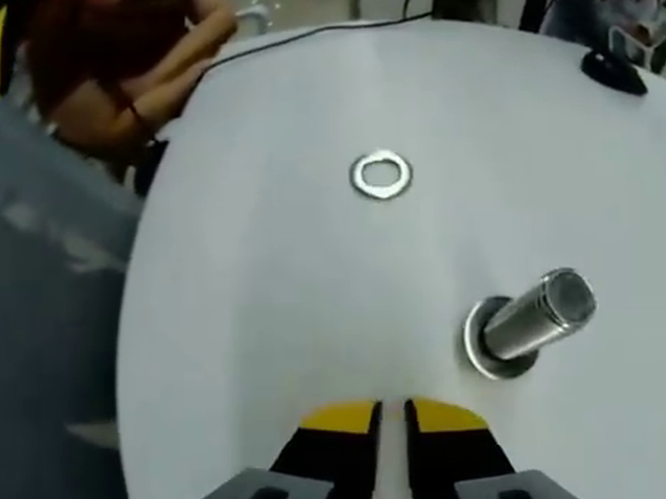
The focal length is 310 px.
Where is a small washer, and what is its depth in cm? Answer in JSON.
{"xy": [381, 155], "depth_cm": 18.0}
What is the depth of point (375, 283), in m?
0.15
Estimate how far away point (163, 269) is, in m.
0.15
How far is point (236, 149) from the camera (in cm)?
18.6
